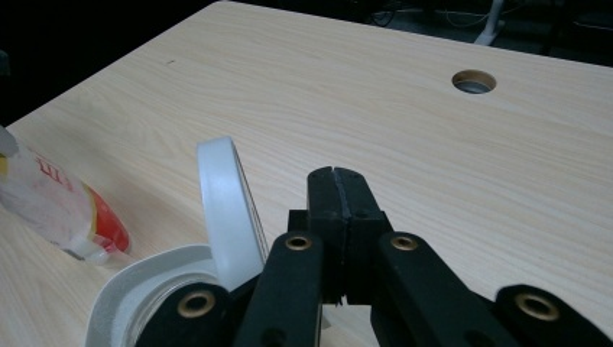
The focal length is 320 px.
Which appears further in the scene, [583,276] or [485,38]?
[485,38]

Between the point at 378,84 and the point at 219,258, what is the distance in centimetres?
37.7

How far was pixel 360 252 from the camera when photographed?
81 mm

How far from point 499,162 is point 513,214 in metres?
0.059

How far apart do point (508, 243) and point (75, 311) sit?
1.194ft

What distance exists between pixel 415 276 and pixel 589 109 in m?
0.393

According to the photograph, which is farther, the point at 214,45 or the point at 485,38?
the point at 485,38

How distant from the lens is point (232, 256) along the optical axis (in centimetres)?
6.6

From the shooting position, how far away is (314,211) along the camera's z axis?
0.084 m

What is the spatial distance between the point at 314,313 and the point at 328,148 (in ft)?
0.972

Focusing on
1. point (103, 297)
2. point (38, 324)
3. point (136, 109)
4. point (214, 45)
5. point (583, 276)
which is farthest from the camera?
point (214, 45)

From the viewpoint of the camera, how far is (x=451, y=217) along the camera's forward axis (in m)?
0.272

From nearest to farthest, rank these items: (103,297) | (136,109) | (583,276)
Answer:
(103,297) < (583,276) < (136,109)

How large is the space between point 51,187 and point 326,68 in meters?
0.343

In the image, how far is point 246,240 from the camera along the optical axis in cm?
6.8

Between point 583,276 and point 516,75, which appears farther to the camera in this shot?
point 516,75

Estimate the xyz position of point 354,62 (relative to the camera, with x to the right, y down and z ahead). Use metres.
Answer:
(0.069, -0.155, 0.440)

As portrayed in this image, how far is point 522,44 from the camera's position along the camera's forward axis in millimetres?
1403

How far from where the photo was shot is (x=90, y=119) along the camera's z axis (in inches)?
17.62

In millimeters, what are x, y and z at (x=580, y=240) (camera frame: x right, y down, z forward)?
(214, 53, 244)

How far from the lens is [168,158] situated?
37.1cm

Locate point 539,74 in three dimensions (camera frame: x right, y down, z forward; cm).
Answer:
(28.0, -11.8, 37.2)

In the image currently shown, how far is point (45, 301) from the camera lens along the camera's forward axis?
0.906ft
